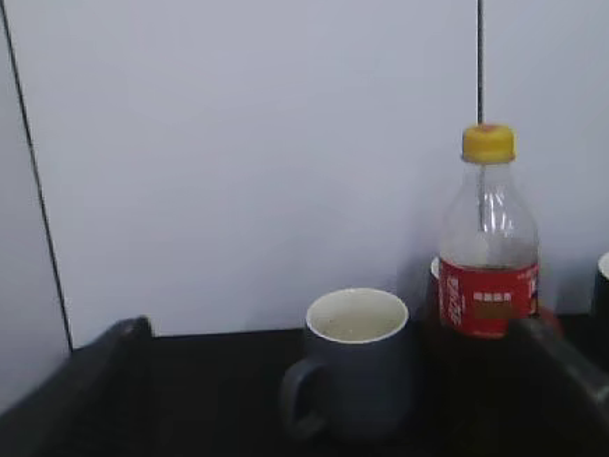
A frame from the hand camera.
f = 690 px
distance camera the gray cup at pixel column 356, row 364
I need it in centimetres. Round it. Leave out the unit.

48

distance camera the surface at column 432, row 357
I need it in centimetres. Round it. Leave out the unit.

51

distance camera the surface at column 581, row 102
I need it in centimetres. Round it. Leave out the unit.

58

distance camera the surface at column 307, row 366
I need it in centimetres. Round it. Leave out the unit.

48

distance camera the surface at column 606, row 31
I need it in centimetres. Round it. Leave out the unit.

56

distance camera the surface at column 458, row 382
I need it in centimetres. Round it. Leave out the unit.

44

